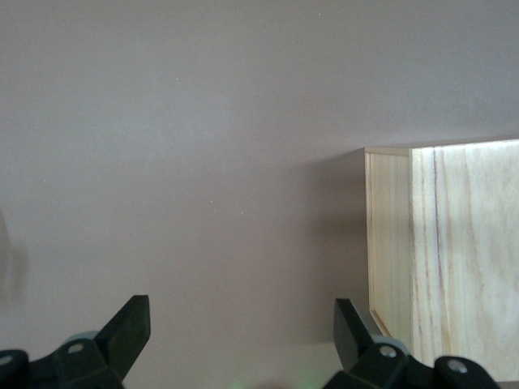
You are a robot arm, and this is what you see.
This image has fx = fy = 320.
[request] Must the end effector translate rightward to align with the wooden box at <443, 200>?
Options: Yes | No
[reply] Yes
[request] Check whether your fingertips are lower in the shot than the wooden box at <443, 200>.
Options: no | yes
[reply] yes
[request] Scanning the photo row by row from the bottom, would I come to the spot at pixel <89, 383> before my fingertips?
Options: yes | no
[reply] yes
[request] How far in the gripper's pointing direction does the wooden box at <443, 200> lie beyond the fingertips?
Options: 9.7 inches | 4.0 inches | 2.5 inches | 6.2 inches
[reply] 9.7 inches
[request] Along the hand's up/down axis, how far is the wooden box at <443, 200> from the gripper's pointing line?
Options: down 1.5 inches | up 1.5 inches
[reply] up 1.5 inches
